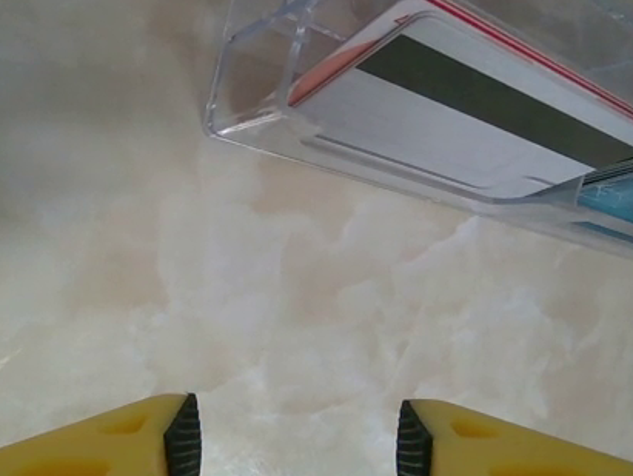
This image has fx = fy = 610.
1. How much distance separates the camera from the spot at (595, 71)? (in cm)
About 21.7 cm.
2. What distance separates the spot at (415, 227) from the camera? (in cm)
About 17.9 cm.
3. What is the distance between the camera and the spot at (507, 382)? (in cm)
About 21.6 cm.
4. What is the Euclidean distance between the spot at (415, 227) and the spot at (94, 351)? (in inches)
About 3.7 in.
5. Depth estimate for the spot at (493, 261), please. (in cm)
About 20.1 cm.
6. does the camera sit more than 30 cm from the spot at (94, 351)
Nope.
